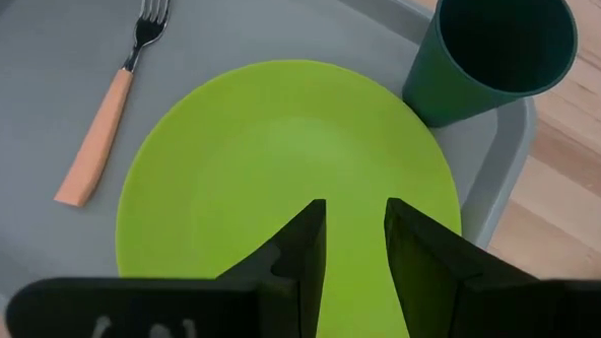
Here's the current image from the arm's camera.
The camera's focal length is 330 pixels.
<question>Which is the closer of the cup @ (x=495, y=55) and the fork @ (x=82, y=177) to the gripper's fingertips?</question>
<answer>cup</answer>
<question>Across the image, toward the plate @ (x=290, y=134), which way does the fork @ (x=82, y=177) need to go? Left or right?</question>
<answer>right</answer>
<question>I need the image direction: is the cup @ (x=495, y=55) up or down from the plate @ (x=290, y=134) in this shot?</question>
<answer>up</answer>
